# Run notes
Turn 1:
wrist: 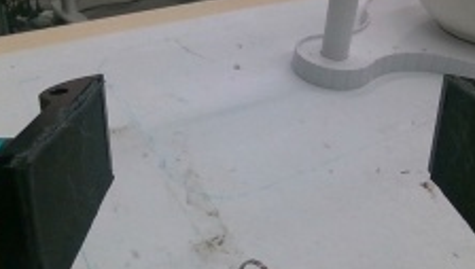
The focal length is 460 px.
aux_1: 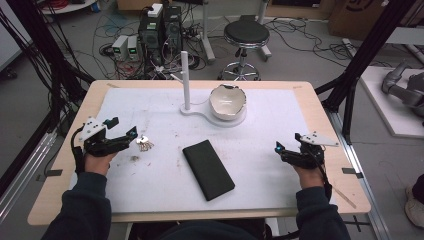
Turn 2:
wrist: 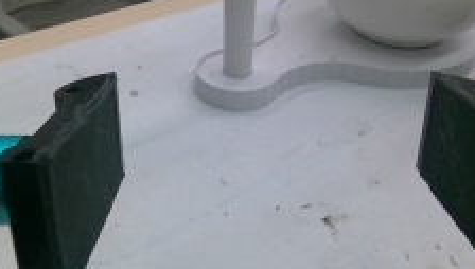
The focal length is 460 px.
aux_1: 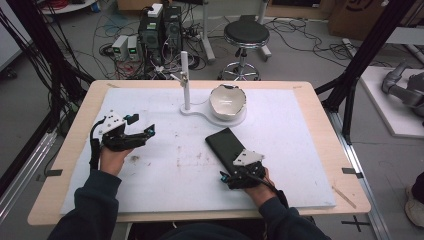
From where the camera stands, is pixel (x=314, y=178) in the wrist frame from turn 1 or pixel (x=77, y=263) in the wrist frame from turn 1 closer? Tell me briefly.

I'd say pixel (x=77, y=263) in the wrist frame from turn 1.

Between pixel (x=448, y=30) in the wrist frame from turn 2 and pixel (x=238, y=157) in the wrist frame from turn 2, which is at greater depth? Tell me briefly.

Probably pixel (x=448, y=30) in the wrist frame from turn 2.

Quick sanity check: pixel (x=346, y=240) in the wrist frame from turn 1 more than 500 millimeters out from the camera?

No

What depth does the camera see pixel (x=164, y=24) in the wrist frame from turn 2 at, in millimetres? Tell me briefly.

I'd say 387 millimeters.

